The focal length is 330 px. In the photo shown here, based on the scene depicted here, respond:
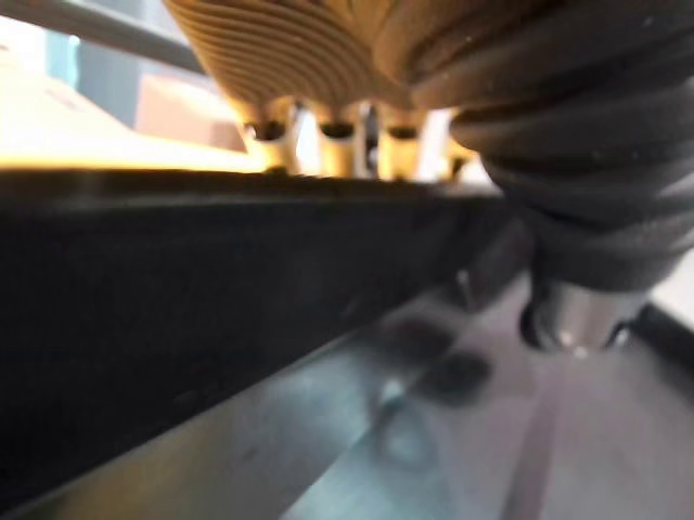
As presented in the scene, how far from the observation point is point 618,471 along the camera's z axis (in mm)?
80

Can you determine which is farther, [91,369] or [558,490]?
[558,490]

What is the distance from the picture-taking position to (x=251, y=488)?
0.056m

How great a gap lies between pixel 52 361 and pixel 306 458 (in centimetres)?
4.5

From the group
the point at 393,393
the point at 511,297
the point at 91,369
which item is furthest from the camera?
the point at 511,297

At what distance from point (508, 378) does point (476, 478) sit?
0.032m

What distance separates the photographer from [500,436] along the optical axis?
7.5 cm

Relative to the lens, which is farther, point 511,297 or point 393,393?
point 511,297

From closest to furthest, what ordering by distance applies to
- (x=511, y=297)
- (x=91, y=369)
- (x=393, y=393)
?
(x=91, y=369)
(x=393, y=393)
(x=511, y=297)

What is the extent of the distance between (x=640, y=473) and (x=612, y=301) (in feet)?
0.151

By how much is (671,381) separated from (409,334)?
6.45 inches

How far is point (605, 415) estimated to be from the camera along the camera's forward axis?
0.093m

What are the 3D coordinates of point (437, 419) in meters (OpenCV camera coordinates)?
(0.018, 0.034, 0.074)

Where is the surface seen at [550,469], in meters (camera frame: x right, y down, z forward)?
(0.045, 0.046, 0.075)

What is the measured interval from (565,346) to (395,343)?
0.043m

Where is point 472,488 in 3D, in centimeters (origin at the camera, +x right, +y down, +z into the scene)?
(2.5, 4.7, 7.1)

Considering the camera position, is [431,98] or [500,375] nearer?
[431,98]

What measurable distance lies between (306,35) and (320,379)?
0.067 meters

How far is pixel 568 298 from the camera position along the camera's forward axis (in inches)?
3.29

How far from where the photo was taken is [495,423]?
3.05 inches

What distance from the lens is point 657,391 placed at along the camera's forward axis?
11.0 centimetres

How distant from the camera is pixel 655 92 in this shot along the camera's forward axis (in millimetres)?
45

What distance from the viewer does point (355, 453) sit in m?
0.066
